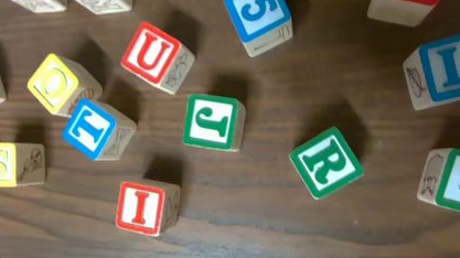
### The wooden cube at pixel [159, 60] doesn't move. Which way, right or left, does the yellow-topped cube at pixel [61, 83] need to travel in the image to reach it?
right

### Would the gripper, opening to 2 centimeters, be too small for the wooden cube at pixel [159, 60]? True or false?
true

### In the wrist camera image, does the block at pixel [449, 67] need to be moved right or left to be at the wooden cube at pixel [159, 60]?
left

